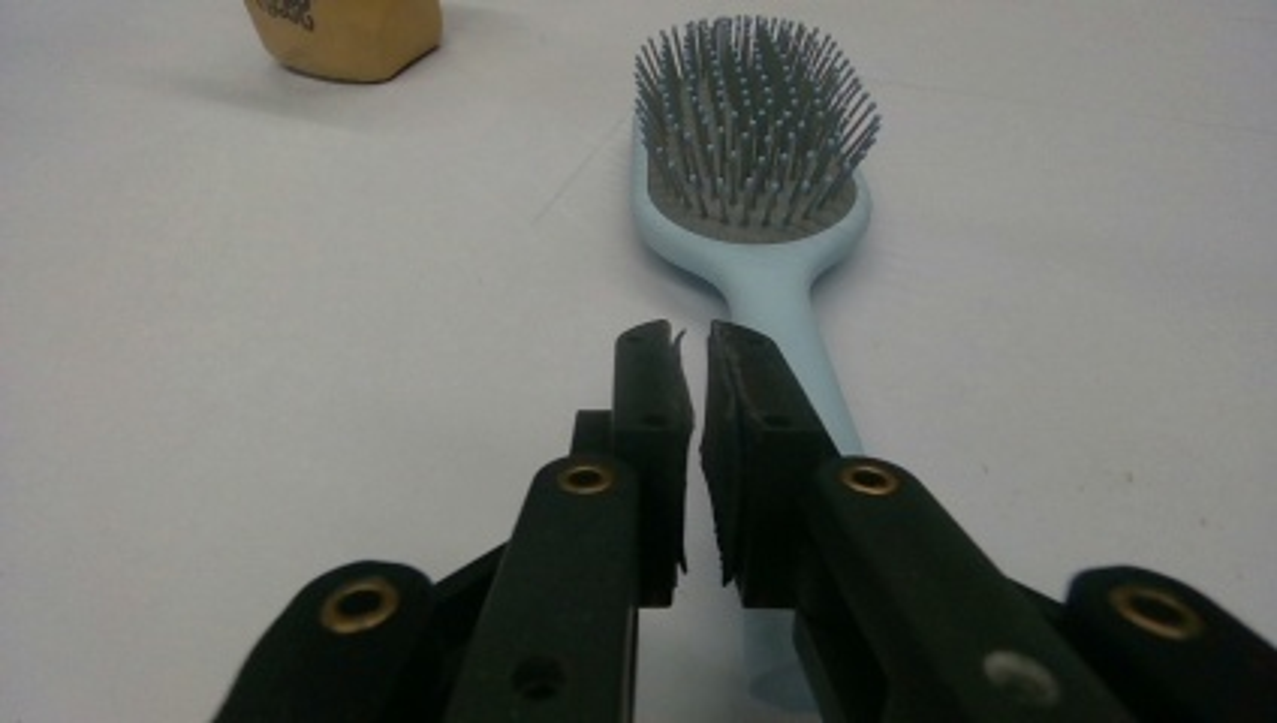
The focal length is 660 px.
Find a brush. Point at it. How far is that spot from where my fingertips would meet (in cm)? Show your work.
Where the fingertips would meet: pixel (689, 399), depth ~ 11.2 cm
Brush: pixel (757, 112), depth ~ 18.2 cm
Forward = object depth - fingertip depth = 18.2 - 11.2 = 7.0 cm
Right of the fingertips ~ 2.5 cm
Down from the fingertips ~ -7.6 cm
Total distance = sqrt(forward**2 + right**2 + down**2) = sqrt(7.0**2 + 2.5**2 + (-7.6)**2) = 10.6 cm
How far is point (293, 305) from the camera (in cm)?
19.7
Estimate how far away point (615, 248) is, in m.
0.207
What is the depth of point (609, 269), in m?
0.200
